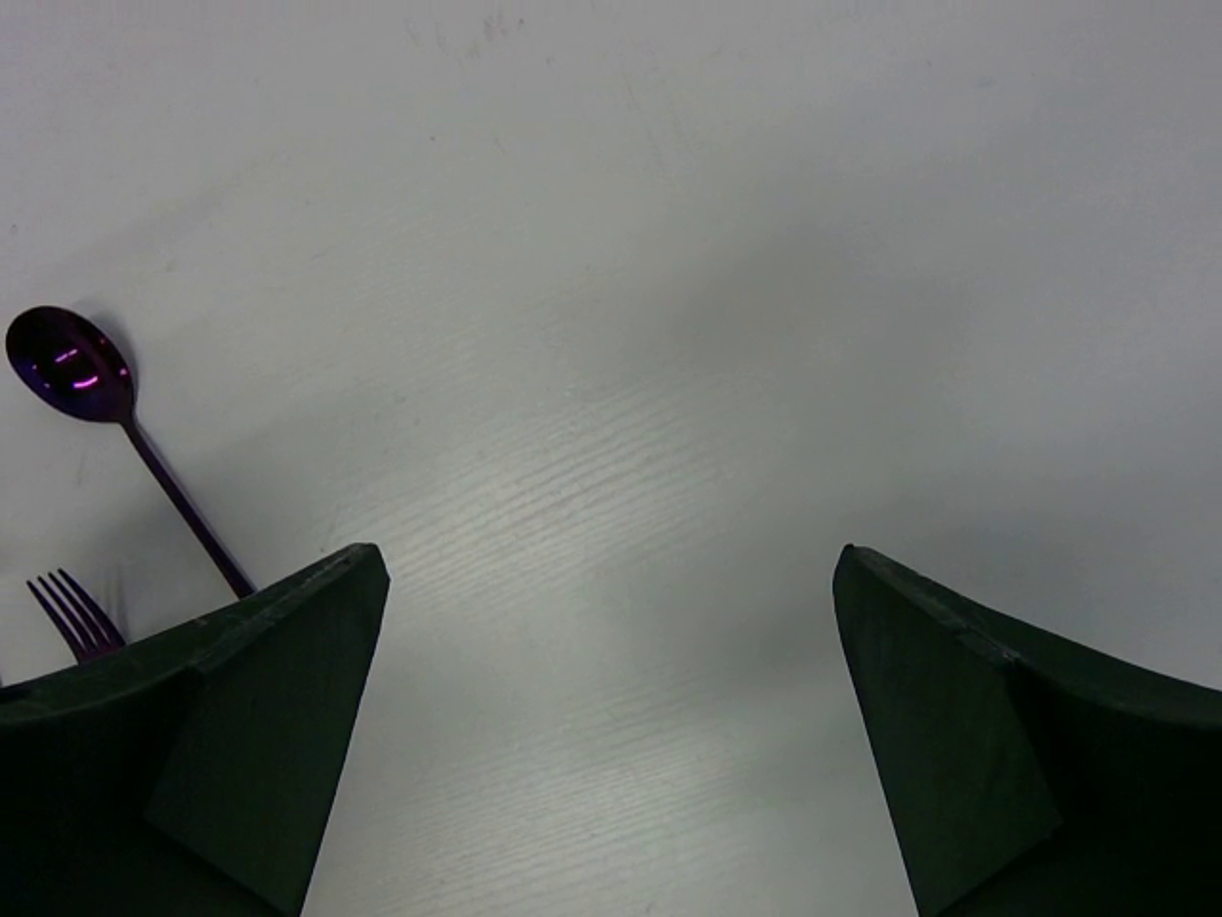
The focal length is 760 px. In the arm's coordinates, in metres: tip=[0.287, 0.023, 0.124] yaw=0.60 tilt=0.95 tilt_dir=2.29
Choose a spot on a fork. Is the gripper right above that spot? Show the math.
Fork: at (90, 635)
Going straight down, the gripper lands at: (668, 541)
Gap right in the image ≈ -0.242 m
Gap up in the image ≈ -0.040 m
Image right, in the arm's axes = (cos(yaw), sin(yaw)) = (cos(0.60), sin(0.60)) = (0.825, 0.565)
Image up, in the arm's axes = (-sin(yaw), cos(yaw)) = (-0.565, 0.825)
Move = gap right * image right + gap up * image up = -0.242 * (0.825, 0.565) + (-0.040) * (-0.565, 0.825) = (-0.177, -0.170) m
Goal = tip + move = (0.287, 0.023) + (-0.177, -0.170) = (0.110, -0.147) m
Distance to move = sqrt((-0.177)^2 + (-0.170)^2) = 0.245 m
Lined up (within 0.02 m)? 0.245 >= 0.02, so no
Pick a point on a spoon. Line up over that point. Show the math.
Spoon: at (62, 354)
Going straight down, the gripper lands at: (668, 541)
Gap right in the image ≈ -0.242 m
Gap up in the image ≈ 0.076 m
Image right, in the arm's axes = (cos(yaw), sin(yaw)) = (cos(0.60), sin(0.60)) = (0.825, 0.565)
Image up, in the arm's axes = (-sin(yaw), cos(yaw)) = (-0.565, 0.825)
Move = gap right * image right + gap up * image up = -0.242 * (0.825, 0.565) + 0.076 * (-0.565, 0.825) = (-0.243, -0.074) m
Goal = tip + move = (0.287, 0.023) + (-0.243, -0.074) = (0.044, -0.051) m
Distance to move = sqrt((-0.243)^2 + (-0.074)^2) = 0.254 m
Already lined up (within 0.02 m)? 0.254 >= 0.02, so no
